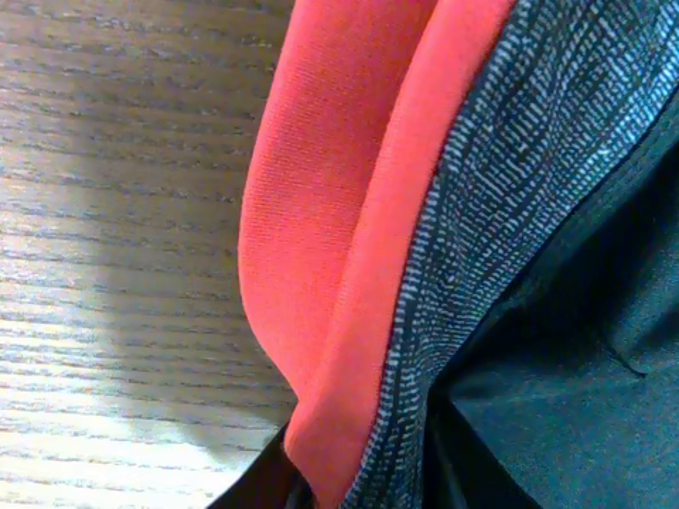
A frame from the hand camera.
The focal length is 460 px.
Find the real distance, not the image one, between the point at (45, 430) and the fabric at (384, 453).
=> Around 7.2 centimetres
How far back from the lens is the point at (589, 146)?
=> Around 7.5 centimetres
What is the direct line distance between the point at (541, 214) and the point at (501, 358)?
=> Around 2.9 centimetres
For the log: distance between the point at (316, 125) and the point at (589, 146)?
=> Around 4.6 centimetres
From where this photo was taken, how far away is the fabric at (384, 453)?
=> Around 6.6 centimetres
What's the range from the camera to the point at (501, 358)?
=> Around 8.6 centimetres
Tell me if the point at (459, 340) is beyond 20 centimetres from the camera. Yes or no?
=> No
